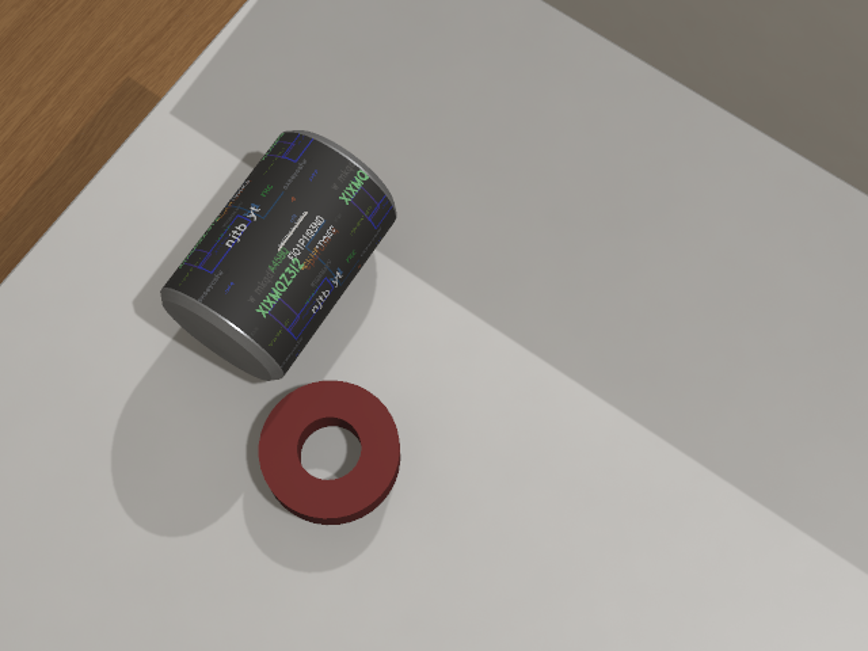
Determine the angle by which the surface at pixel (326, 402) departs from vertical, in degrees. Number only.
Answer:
90
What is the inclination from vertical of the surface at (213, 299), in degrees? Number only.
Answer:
87
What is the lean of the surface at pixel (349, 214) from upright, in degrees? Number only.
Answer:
48
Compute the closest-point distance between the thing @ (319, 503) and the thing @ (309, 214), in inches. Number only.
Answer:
0.3
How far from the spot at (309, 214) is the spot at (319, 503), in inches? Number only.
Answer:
5.6
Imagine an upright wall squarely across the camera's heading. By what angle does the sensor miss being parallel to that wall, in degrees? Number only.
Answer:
71
